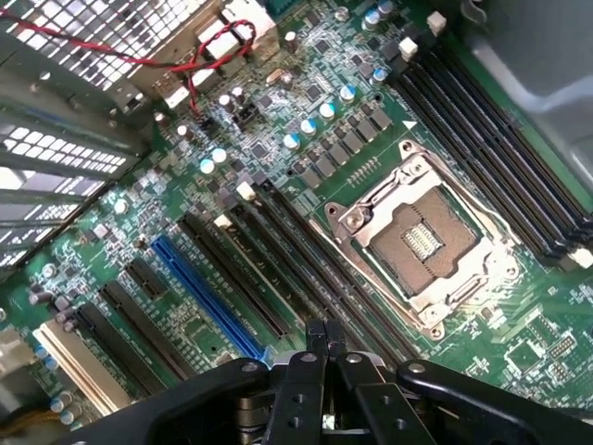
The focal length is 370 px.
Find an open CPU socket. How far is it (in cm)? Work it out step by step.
Position in the image: (422, 236)
Edges: (374, 186), (479, 297)
Apparent size = √((479 - 374)² + (297 - 186)²) = 153 px
Actual size ≈ 8.9 cm
Depth = focal length · actual size / apparent size = 370 · 8.9 / 153 = 21.5 cm
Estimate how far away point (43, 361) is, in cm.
21.7
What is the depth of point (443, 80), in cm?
20.3
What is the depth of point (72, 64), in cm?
14.6
